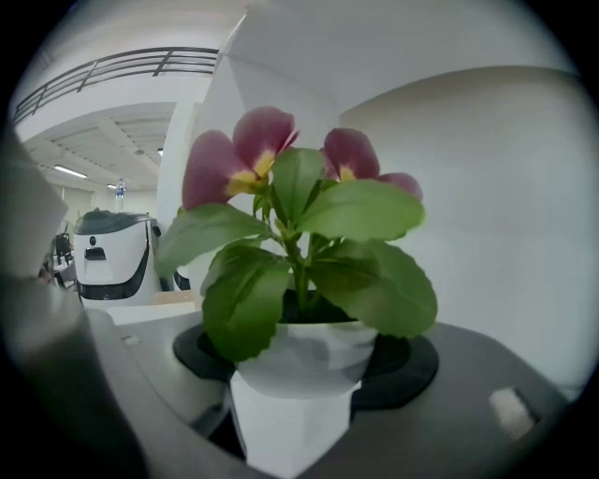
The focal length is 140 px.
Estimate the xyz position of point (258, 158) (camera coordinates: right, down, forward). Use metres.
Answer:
(-0.025, -0.045, 0.073)

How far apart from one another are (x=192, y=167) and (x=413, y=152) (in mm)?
296

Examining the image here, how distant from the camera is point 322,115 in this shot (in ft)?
0.664

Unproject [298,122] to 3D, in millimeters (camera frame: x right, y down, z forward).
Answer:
(-6, -172, 177)

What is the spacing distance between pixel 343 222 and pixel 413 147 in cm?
25.5

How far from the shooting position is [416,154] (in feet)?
0.583

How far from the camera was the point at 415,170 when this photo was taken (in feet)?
0.611

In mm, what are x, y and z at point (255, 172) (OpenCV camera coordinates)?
(-28, -38, 77)

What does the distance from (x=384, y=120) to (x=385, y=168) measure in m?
0.105

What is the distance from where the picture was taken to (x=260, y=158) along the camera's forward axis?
7.4 cm

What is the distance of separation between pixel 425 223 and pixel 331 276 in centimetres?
21.7

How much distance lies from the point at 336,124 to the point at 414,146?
146 mm

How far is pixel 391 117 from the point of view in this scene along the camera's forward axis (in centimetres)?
19.6

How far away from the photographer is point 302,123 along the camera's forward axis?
0.182 metres

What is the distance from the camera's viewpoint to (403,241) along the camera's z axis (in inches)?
8.62

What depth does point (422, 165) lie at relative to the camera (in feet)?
0.570

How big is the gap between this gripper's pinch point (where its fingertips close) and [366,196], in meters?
0.093

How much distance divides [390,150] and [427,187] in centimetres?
10.0

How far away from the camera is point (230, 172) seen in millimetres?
71
